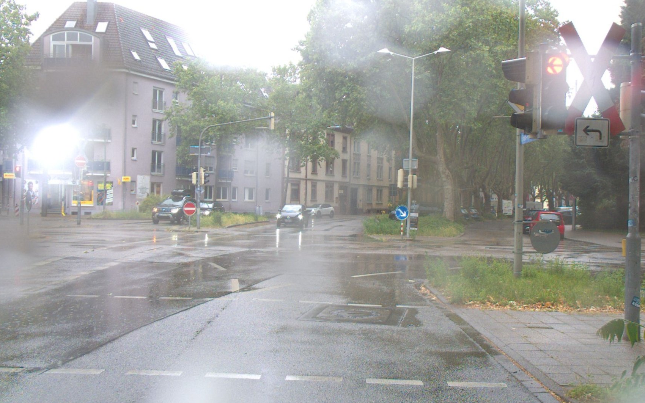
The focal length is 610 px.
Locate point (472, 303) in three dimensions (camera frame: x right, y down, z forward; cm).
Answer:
(227, 146, 919)

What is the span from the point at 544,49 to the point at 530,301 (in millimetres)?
3859

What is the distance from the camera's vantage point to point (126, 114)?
53105 millimetres

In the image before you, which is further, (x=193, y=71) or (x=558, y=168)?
(x=193, y=71)

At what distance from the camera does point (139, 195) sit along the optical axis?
163ft

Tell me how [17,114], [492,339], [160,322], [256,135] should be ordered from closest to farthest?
[492,339], [160,322], [17,114], [256,135]

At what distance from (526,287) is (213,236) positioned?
2214 centimetres

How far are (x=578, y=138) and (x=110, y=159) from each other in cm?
5079

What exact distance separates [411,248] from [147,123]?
115ft

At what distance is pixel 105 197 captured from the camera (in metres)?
53.0

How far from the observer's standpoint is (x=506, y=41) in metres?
7.11

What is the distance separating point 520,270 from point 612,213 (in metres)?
37.8

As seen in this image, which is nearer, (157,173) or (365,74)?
(365,74)

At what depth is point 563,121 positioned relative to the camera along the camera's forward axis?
7.09 metres

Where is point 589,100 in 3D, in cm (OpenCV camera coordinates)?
(306, -111, 696)

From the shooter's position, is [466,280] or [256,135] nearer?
[466,280]

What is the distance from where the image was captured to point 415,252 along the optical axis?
27493mm

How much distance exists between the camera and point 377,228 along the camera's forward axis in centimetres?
3256

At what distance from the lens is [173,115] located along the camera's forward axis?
5778 cm

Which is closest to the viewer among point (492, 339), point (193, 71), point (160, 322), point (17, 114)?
point (492, 339)

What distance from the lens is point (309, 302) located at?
357 inches

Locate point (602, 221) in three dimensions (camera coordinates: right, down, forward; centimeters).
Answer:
(2144, 150, 4657)

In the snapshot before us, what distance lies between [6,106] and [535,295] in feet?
116
